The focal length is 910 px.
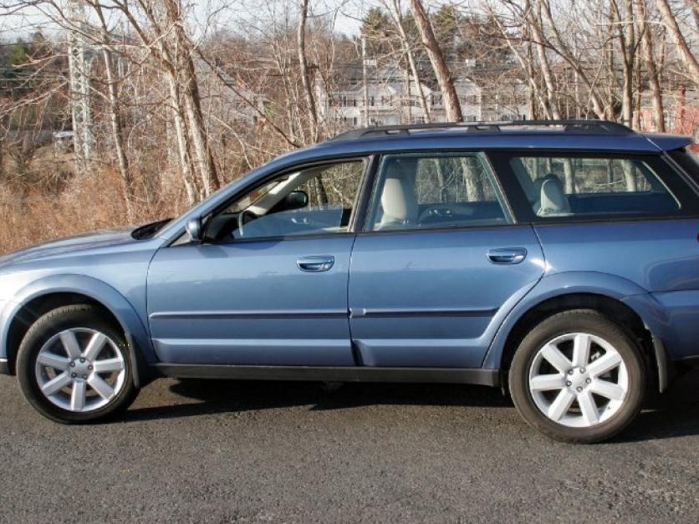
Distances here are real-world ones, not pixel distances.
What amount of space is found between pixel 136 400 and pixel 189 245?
48.7 inches

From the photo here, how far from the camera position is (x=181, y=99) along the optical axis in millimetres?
13634

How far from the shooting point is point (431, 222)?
199 inches

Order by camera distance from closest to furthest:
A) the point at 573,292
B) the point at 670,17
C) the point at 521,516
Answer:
the point at 521,516 → the point at 573,292 → the point at 670,17

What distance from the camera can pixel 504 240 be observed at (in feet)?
15.9

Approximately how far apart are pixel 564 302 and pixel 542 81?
11.1 metres

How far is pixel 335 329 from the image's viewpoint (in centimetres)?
500

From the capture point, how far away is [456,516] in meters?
3.94

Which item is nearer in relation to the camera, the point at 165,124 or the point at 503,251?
the point at 503,251

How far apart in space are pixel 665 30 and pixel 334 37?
5477 millimetres

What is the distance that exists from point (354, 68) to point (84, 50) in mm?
4655

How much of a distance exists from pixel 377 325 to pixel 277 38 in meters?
10.5

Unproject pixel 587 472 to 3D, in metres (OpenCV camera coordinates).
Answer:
(1.16, 1.03, 4.41)

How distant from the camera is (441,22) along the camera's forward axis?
14.9m

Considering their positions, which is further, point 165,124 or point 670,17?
point 165,124

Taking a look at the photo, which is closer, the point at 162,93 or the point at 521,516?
the point at 521,516

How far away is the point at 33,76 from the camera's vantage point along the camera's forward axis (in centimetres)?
1380

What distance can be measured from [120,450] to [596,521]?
2.52m

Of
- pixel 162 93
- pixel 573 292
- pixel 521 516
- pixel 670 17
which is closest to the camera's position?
pixel 521 516

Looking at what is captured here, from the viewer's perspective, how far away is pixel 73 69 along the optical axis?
1397 centimetres

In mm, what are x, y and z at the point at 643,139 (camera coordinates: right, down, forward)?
(1636, -679, 4995)

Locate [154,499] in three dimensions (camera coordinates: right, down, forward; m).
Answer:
(-0.90, 1.09, 4.24)

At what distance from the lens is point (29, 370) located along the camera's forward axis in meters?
5.30
